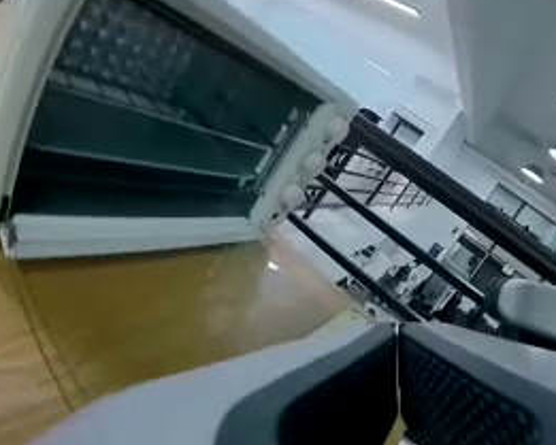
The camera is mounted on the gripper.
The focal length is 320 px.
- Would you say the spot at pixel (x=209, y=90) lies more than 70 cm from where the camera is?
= no
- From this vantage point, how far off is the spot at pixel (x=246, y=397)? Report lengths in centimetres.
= 7.6
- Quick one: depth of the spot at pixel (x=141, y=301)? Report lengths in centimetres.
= 30.3
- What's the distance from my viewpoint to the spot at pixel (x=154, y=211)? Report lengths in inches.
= 14.2
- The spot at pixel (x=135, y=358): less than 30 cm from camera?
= yes
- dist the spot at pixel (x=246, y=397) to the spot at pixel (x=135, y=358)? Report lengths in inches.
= 8.4
